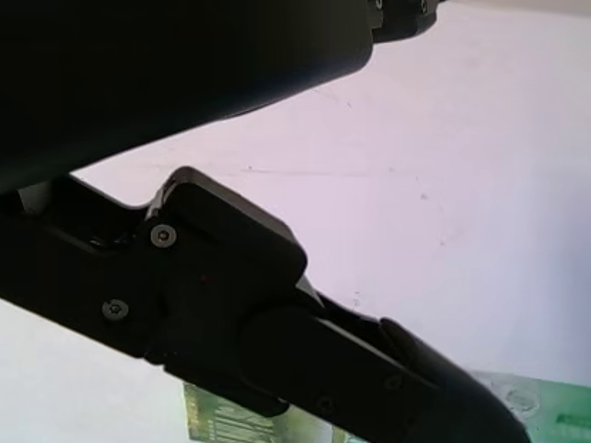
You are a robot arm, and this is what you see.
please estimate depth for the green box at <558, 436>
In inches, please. The camera is 7.5 inches from the green box at <558, 436>.
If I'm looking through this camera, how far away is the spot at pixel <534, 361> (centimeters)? 24.5 centimeters or so.
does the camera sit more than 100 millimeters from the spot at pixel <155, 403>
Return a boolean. True
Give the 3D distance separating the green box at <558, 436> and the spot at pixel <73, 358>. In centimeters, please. The distance is about 20.7 centimeters.
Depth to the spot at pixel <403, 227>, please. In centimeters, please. 29.8 centimeters or so.
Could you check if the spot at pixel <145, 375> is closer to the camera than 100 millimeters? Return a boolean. False
